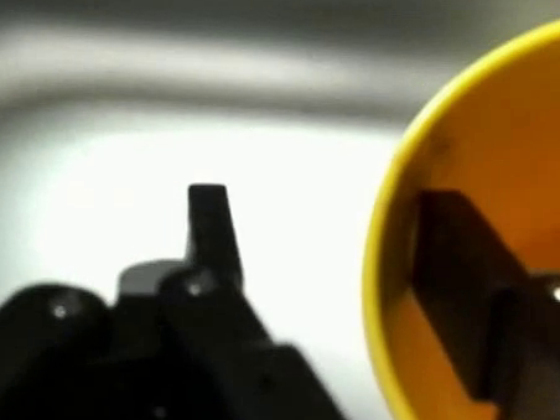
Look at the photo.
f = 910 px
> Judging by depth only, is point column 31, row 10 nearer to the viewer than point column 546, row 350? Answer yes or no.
No.
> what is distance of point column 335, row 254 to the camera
10.6 inches.
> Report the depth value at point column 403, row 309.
6.9 inches.
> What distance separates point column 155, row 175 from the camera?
11.2 inches.
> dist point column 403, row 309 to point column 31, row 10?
7.1 inches.
